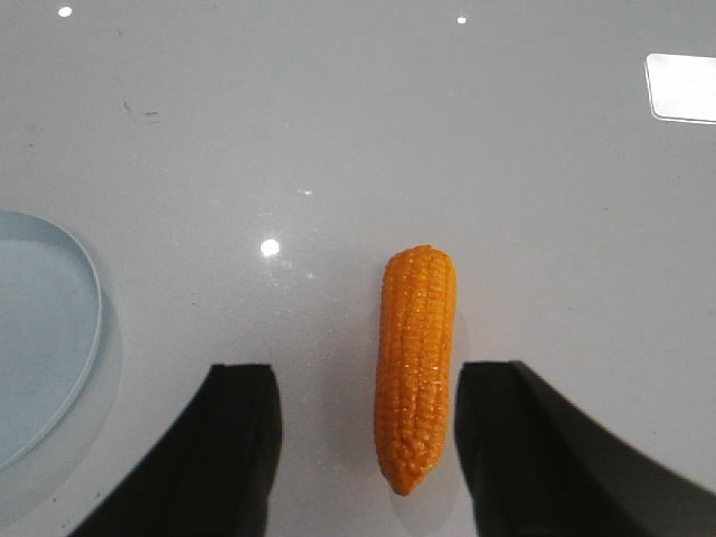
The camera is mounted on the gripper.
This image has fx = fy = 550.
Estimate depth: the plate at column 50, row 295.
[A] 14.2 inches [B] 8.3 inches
A
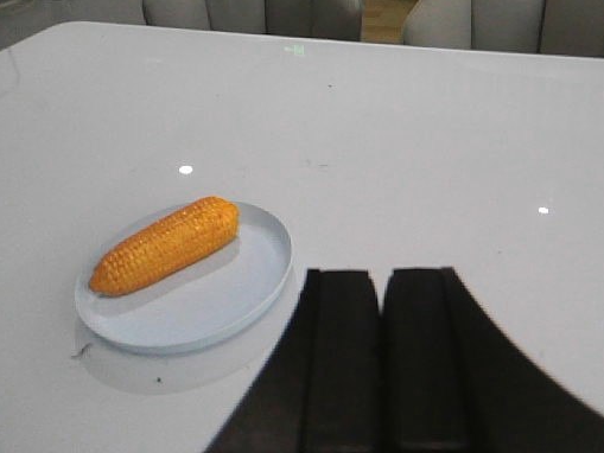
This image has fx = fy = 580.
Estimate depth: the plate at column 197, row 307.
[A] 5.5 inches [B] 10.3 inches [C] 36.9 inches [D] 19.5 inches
D
